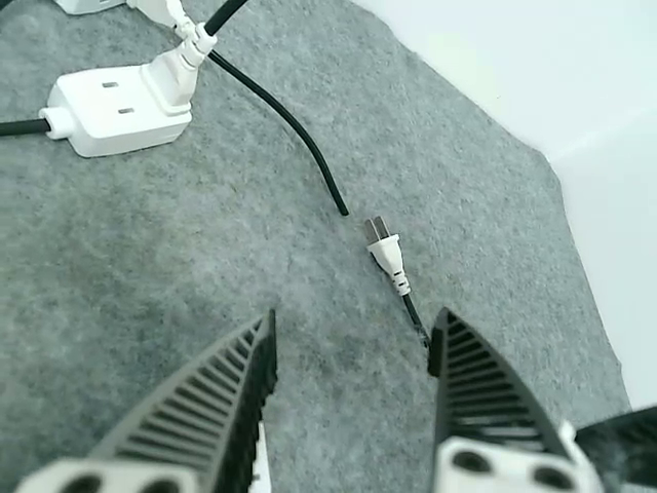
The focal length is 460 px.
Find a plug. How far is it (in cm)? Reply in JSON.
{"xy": [384, 249], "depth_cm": 22.7}
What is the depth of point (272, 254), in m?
0.193
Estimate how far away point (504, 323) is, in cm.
30.7
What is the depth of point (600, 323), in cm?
41.8
